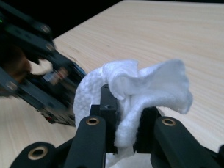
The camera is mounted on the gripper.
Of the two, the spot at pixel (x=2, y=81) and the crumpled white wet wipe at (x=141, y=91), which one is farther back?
The spot at pixel (x=2, y=81).
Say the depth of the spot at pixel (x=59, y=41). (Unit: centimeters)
48.6 cm.
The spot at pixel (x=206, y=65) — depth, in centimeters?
25.3 cm.
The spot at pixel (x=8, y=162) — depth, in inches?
8.5 in.
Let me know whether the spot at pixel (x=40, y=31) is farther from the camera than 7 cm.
Yes.
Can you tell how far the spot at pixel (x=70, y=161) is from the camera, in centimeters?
4.8 cm.
